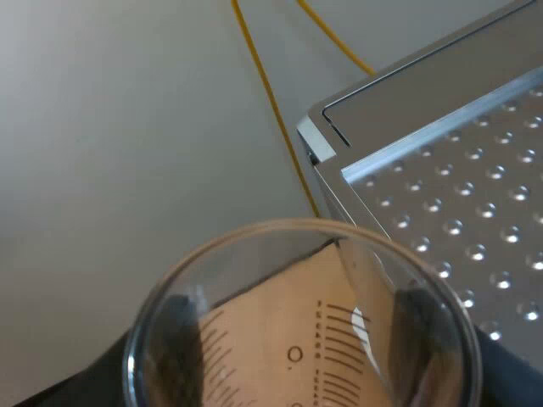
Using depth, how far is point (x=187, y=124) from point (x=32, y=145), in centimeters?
28.5 cm

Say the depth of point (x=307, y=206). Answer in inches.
50.0 in

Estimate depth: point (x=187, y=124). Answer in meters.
1.021 m

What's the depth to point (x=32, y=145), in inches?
37.5 in

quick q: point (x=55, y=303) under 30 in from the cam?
no

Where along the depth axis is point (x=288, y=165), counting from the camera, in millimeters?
1171 mm

